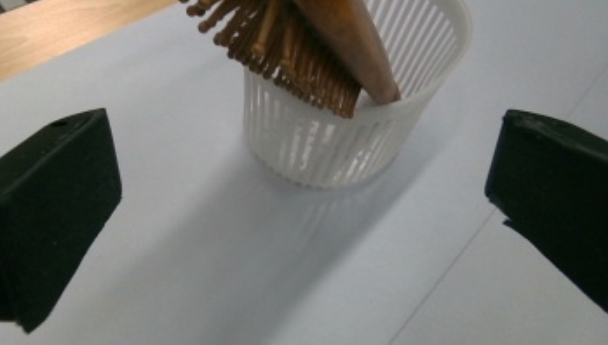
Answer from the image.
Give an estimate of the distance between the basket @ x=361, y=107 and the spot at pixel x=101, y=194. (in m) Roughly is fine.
0.12 metres.
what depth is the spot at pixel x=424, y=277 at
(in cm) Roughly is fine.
23 centimetres.
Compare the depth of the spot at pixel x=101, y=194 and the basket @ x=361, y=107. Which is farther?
The basket @ x=361, y=107.
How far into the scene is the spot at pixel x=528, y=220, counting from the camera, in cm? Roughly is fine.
8 centimetres.
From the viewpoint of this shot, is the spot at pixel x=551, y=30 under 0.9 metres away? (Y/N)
Y.
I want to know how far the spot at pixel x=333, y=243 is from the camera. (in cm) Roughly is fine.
24 centimetres.
